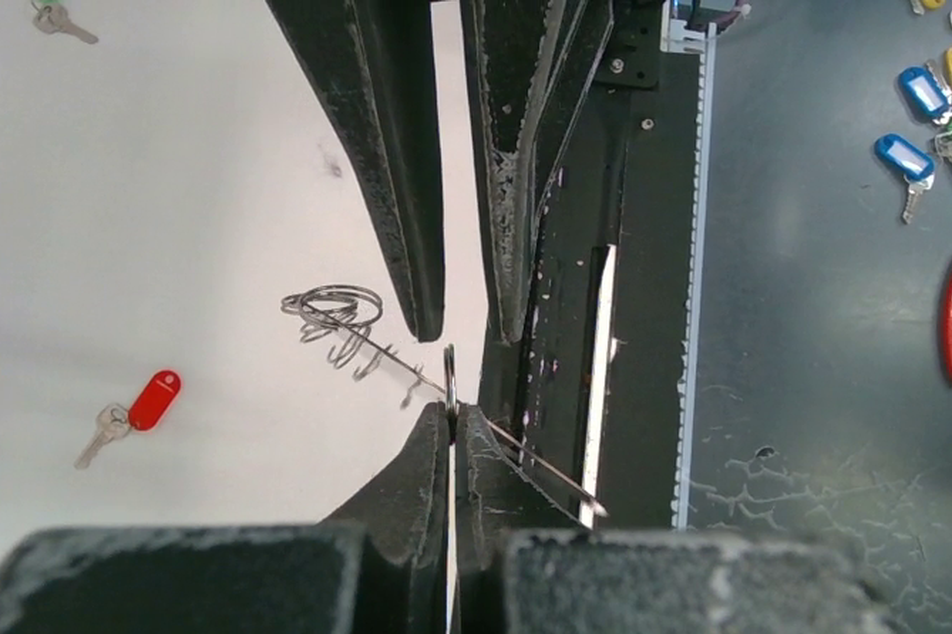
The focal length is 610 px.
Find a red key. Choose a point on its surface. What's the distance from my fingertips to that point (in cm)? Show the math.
Where the fingertips would meet: at (453, 416), depth ≈ 14.9 cm
Red key: at (157, 397), depth ≈ 44.9 cm
Forward = object depth - fingertip depth = 44.9 - 14.9 = 30.0 cm
Right of the fingertips ≈ -22.2 cm
Down from the fingertips ≈ 2.2 cm
Straight-line distance = √(forward² + right² + down²) = √(30.0² + (-22.2)² + 2.2²) = 37.4 cm
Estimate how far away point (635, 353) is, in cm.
46.8
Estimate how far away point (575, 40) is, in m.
0.127
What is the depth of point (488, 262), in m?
0.116
